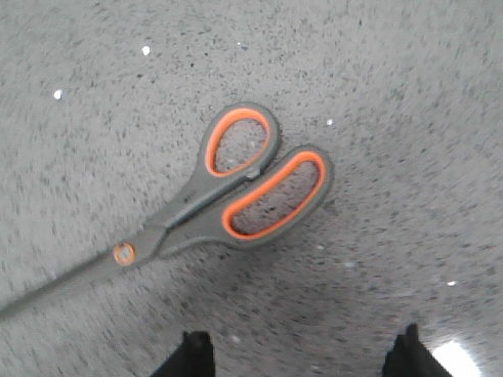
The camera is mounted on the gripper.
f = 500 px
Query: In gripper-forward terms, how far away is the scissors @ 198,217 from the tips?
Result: 15.7 cm
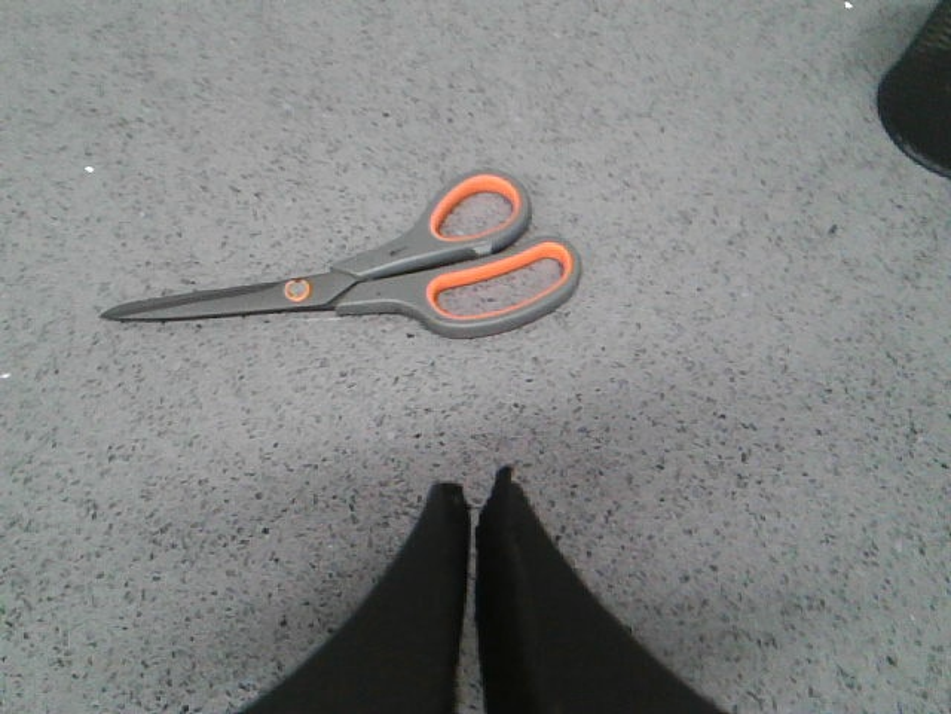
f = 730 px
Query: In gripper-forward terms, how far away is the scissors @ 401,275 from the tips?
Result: 20.0 cm
